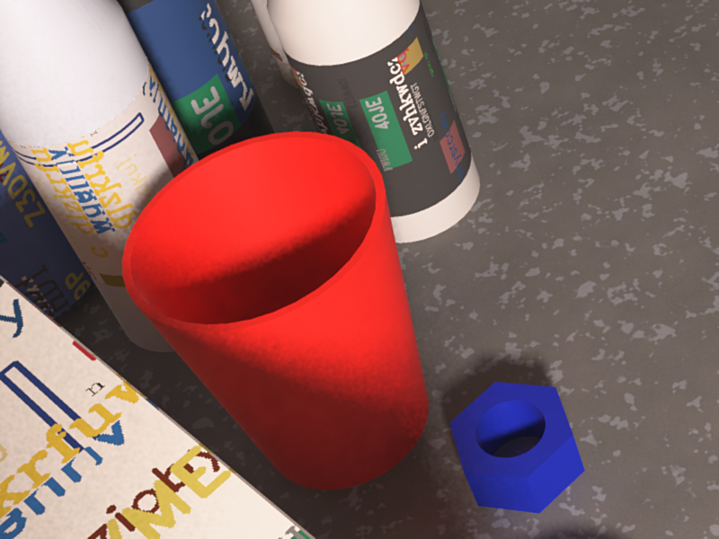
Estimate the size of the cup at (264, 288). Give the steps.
Actual size ≈ 12.6 cm
Edge pixels: (235, 144), (306, 487)
Size in pixels = √((306 - 235)² + (487 - 144)²) = 350 px
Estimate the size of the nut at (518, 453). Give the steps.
Actual size ≈ 4.8 cm
Edge pixels: (495, 383), (538, 513)
Size in pixels = √((538 - 495)² + (513 - 383)²) = 137 px
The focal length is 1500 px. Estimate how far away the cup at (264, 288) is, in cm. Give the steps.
Depth = focal length · actual size / size in pixels = 1500 · 12.6 / 350 = 54.0 cm
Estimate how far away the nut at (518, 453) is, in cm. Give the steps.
Depth = focal length · actual size / size in pixels = 1500 · 4.8 / 137 = 52.6 cm
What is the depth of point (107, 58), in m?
0.525
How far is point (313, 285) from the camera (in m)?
0.557
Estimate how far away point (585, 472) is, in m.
0.511
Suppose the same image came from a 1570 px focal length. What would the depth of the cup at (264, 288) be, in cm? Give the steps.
Depth = focal length · actual size / size in pixels = 1570 · 12.6 / 350 = 56.5 cm
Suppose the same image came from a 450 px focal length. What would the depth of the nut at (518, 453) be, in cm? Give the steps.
Depth = focal length · actual size / size in pixels = 450 · 4.8 / 137 = 15.8 cm
